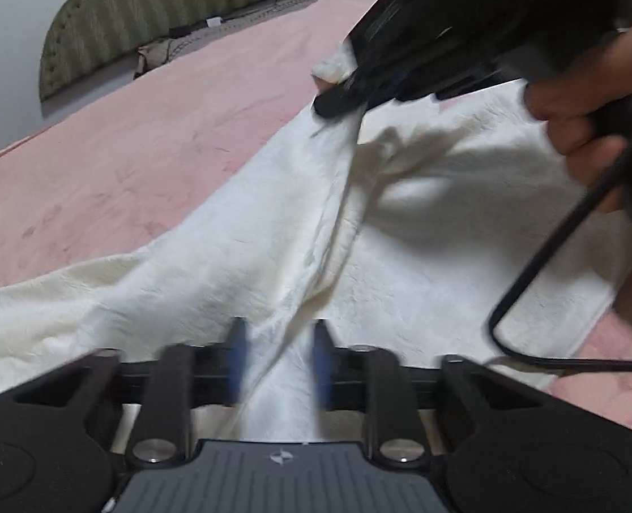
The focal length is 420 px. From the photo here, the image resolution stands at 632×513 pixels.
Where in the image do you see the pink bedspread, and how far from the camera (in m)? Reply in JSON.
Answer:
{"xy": [103, 166], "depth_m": 0.393}

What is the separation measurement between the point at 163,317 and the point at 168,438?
95 mm

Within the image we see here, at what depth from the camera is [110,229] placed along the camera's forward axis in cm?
28.9

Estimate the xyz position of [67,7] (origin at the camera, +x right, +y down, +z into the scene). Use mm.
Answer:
(-852, -862, 1090)

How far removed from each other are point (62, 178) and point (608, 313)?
48.7cm

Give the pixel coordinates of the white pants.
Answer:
(194,279)

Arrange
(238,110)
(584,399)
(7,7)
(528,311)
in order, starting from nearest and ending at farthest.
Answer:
(584,399), (528,311), (238,110), (7,7)

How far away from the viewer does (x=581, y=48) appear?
0.119m

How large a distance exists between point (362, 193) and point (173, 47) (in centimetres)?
120.3

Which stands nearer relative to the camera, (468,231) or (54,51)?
(468,231)

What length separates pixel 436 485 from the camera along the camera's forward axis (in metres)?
0.059

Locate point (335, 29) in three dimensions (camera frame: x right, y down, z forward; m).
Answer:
(0.036, -0.351, 0.590)

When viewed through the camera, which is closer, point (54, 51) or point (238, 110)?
point (238, 110)

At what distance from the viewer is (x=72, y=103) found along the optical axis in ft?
4.228

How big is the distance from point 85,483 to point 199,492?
0.058ft

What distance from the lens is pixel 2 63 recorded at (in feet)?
3.525

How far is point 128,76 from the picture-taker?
1.347 meters

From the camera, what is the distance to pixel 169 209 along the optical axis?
288mm

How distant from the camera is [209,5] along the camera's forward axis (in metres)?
1.356
